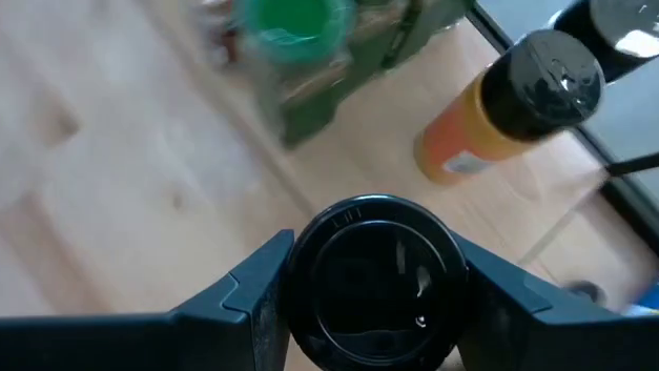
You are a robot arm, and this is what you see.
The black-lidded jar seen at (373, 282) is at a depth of 3.3 in.
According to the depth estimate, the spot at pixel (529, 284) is 2.7 in from the camera.
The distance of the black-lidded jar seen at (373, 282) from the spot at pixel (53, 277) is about 10.6 in.
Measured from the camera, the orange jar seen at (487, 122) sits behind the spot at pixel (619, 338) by 4.8 in.
